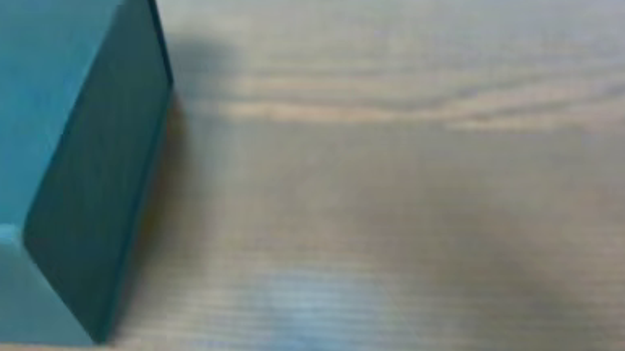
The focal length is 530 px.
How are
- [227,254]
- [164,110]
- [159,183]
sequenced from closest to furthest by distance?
[227,254] < [159,183] < [164,110]

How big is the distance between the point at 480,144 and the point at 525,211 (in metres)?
0.05

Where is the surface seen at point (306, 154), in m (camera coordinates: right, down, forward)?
(-0.004, -0.011, 0.295)

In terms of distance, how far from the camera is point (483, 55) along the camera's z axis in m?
0.36

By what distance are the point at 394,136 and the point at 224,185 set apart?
10.0 centimetres

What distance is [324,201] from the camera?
27.3 centimetres

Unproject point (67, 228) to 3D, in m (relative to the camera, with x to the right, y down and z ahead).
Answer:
(-0.090, 0.019, 0.185)

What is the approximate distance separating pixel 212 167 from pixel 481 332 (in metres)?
0.16

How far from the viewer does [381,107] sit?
322 millimetres

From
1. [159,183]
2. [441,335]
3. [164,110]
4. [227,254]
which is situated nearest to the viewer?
[441,335]

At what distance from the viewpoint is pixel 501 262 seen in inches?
9.82

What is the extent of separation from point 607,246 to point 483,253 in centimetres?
5.9

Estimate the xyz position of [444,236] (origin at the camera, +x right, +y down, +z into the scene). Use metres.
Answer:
(0.063, 0.030, 0.259)

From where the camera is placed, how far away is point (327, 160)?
11.51 inches

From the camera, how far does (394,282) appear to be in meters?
0.24

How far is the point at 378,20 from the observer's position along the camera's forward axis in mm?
385

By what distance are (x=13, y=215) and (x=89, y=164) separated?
52mm

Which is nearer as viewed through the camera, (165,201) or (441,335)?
(441,335)

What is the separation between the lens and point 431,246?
255 mm

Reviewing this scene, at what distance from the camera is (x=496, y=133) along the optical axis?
308mm

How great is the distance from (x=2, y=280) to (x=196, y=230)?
10.2 cm

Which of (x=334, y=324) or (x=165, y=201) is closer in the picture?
(x=334, y=324)

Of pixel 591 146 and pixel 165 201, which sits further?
pixel 591 146
